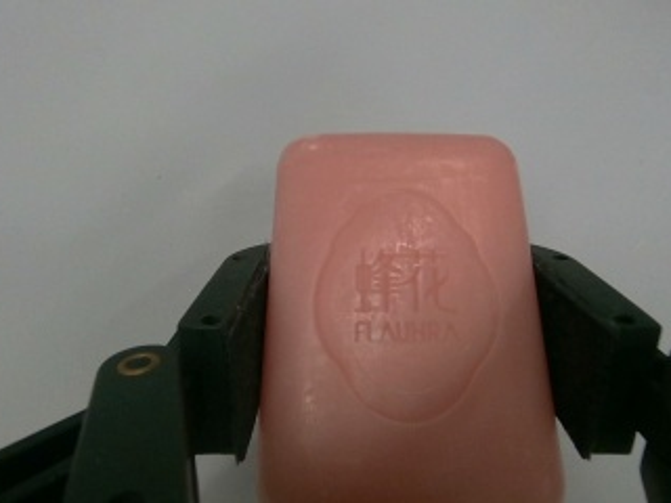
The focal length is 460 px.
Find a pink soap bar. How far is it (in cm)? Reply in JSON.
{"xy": [405, 413], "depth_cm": 6.8}
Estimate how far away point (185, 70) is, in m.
0.151
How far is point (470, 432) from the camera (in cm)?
6.8
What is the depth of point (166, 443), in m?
0.051
